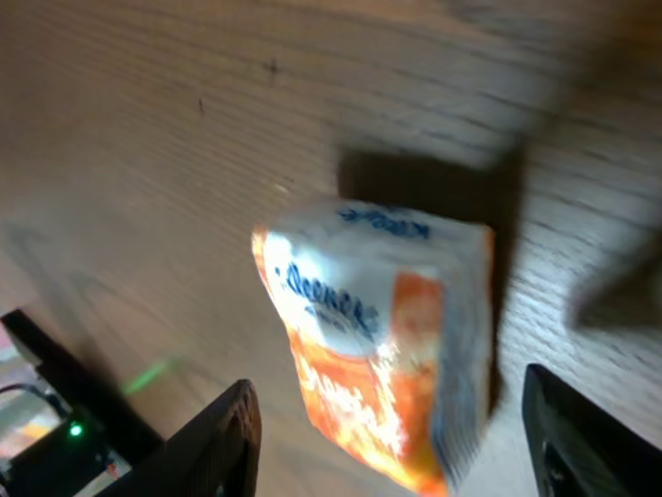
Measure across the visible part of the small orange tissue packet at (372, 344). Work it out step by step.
True size ~ 6.7 cm
Edges: (372, 205), (372, 467)
Size in pixels = 467 - 205 = 262 px
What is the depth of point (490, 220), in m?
0.099
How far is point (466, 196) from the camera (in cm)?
10.0
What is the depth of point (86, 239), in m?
0.263
